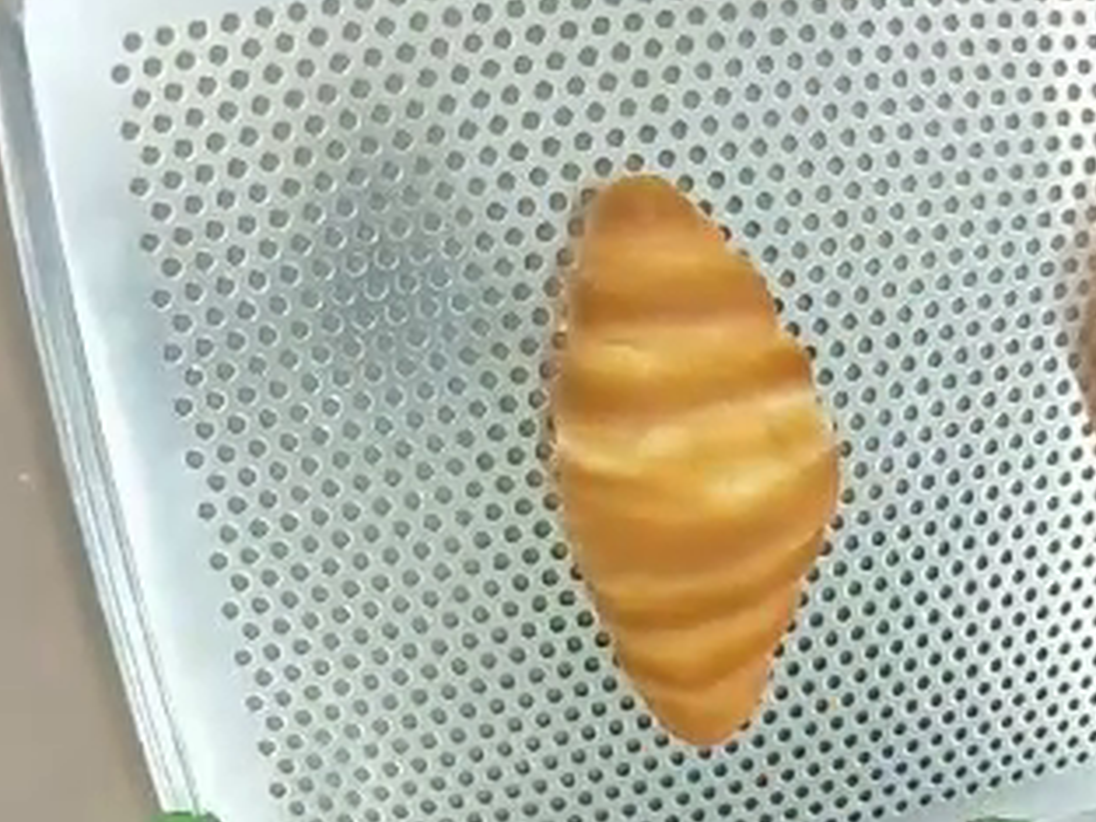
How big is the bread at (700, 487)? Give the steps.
Physical size ≈ 13.0 cm
Opposite edges: (602, 192), (766, 683)
Size in the image = √((766 - 602)² + (683 - 192)²) = 518 px
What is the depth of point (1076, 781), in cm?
39.0
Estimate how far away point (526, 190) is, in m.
0.30
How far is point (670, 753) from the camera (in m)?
0.36
